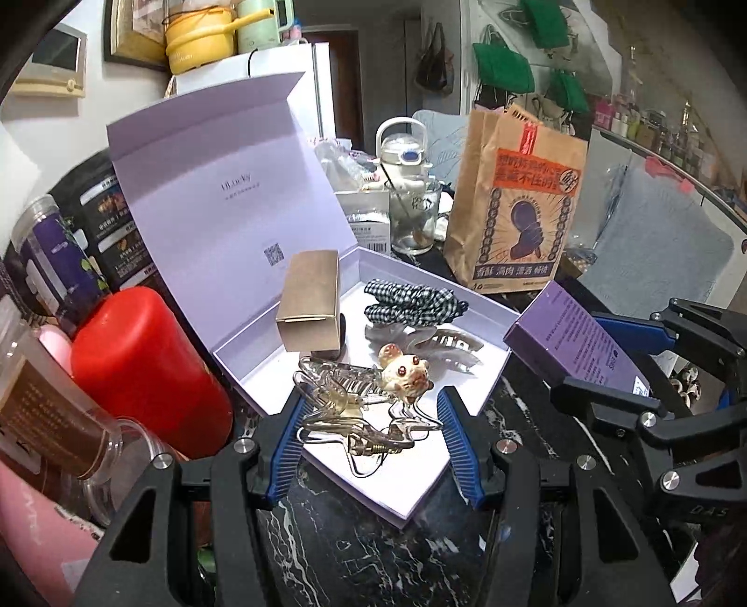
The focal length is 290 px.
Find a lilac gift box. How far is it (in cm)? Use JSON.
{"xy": [559, 340], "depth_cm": 11.0}
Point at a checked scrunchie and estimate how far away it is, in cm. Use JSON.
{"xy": [411, 304], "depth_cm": 23.6}
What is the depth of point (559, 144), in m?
0.228
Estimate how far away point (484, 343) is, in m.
0.309
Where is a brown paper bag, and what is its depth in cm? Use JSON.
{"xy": [507, 236], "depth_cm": 31.3}
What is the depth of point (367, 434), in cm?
9.3
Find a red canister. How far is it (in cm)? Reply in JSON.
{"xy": [133, 359], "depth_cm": 13.4}
